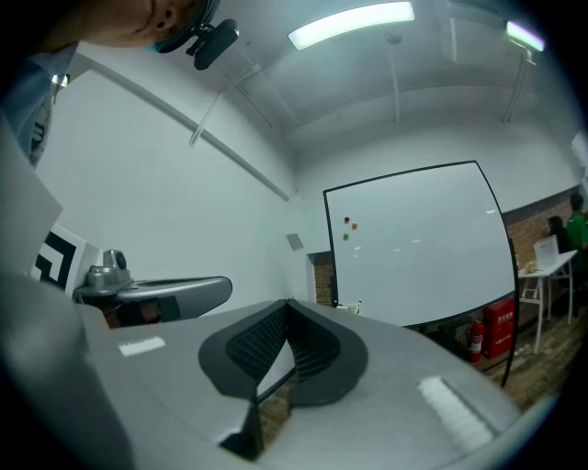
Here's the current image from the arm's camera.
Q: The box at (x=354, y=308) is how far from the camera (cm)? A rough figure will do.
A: About 62 cm.
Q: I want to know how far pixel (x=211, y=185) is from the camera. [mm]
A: Close to 898 mm.
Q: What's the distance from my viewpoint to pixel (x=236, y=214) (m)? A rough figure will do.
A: Looks like 1.06 m.
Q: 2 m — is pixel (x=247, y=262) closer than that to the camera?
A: Yes.
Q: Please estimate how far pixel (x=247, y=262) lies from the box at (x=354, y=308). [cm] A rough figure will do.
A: It comes to 80 cm.
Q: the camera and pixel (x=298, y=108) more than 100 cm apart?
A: Yes.
